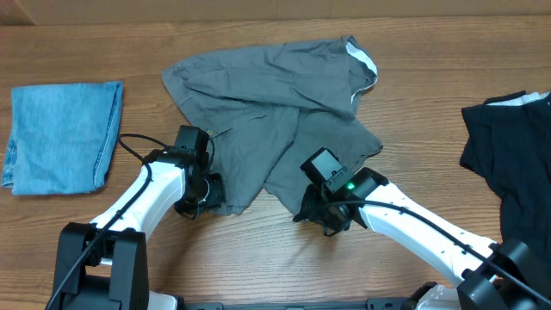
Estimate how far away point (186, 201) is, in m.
0.749
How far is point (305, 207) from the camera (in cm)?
75.2
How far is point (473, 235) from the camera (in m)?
0.463
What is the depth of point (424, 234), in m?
0.490
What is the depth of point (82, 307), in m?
0.436
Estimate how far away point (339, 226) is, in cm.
75.8
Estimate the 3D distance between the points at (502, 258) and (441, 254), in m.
0.069
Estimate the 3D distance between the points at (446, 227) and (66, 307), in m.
0.453
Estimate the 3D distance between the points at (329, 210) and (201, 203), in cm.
25.3
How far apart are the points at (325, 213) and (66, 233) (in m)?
0.431
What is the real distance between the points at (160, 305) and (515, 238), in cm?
50.4
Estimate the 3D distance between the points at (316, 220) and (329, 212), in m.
0.057
